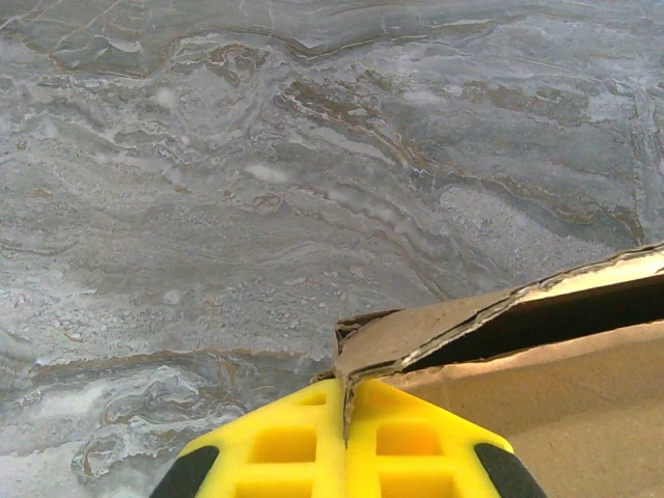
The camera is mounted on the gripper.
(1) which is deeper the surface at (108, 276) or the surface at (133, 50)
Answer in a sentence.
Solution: Of the surface at (108, 276) and the surface at (133, 50), the more distant from the viewpoint is the surface at (133, 50).
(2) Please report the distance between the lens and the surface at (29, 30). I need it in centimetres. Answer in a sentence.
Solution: Looking through the camera, the surface at (29, 30) is about 34.7 cm away.
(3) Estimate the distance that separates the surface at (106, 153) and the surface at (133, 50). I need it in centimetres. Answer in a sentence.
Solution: In the real scene, the surface at (106, 153) and the surface at (133, 50) are separated by 10.8 cm, point to point.
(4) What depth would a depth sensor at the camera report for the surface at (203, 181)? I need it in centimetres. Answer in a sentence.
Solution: The surface at (203, 181) appears at a camera distance of 30.6 cm.
